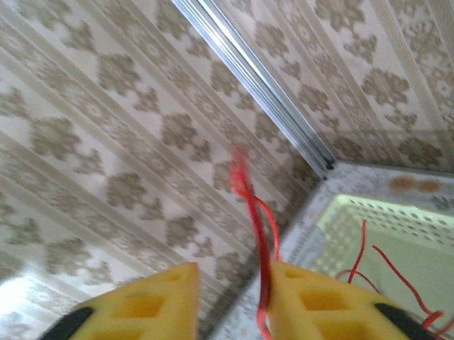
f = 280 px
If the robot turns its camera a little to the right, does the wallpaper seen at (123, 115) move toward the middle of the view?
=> no
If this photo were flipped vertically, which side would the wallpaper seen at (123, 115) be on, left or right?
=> left
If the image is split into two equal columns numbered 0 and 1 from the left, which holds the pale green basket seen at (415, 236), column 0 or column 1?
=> column 1
